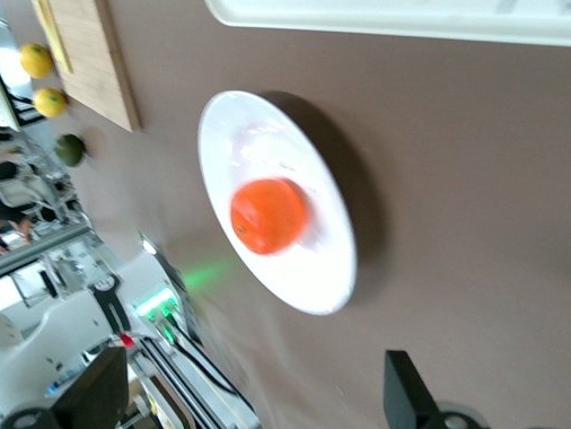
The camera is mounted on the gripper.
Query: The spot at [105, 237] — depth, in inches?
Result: Looks like 51.6 inches.
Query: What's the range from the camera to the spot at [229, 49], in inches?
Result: Close to 15.9 inches.
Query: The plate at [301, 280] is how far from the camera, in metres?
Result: Depth: 0.439 metres.
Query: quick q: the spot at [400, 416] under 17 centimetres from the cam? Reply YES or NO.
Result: YES
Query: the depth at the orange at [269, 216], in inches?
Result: Its depth is about 15.1 inches.
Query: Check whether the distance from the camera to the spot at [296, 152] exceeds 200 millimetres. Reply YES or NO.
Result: YES
